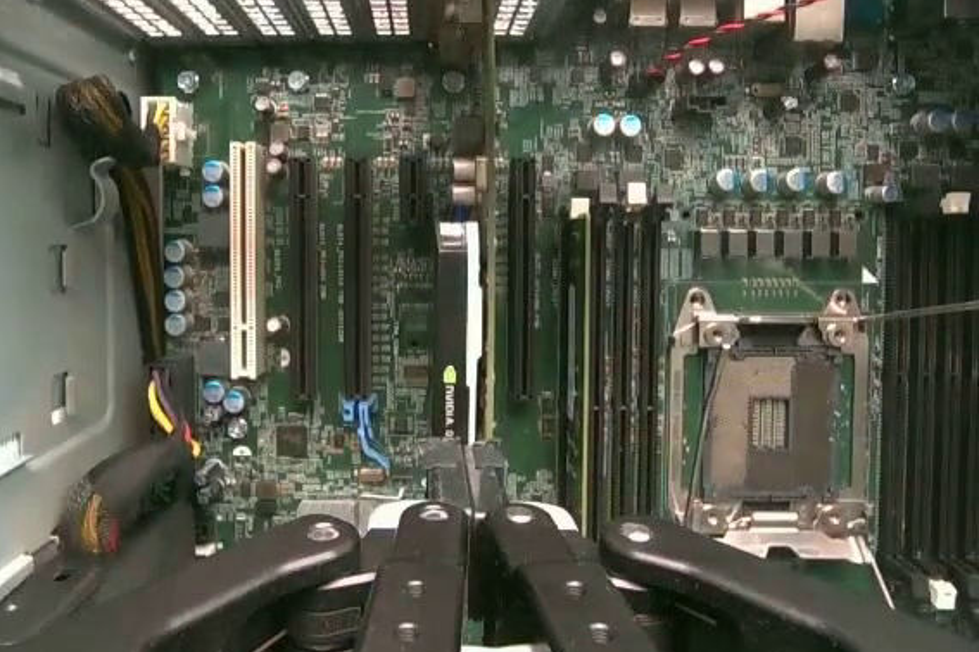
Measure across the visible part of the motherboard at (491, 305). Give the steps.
True span ≈ 27.0 cm
Edges: (170, 304), (883, 308)
Span in pixels = √((883 − 170)² + (308 − 304)²) = 713 px
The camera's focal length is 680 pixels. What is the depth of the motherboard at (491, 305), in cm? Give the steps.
Depth = focal length × true span / span in pixels = 680 × 27.0 / 713 = 25.8 cm
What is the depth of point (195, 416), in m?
0.254
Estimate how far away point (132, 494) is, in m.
0.194
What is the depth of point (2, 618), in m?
0.157
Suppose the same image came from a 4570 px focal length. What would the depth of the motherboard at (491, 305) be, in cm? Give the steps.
Depth = focal length × true span / span in pixels = 4570 × 27.0 / 713 = 173.1 cm
